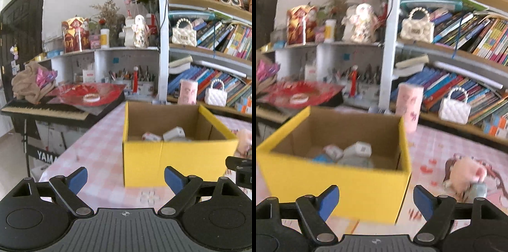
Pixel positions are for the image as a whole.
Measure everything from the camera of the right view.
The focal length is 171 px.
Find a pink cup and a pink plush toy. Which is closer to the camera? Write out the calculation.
Pink cup: at (409, 106), depth ≈ 53.9 cm
Pink plush toy: at (466, 176), depth ≈ 31.9 cm
Compare the depths: 31.9 < 53.9
Closer to the camera: pink plush toy
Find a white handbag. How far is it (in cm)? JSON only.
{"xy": [454, 110], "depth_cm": 60.2}
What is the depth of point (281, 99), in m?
0.627
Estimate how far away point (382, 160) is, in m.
0.436
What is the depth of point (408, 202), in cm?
32.2
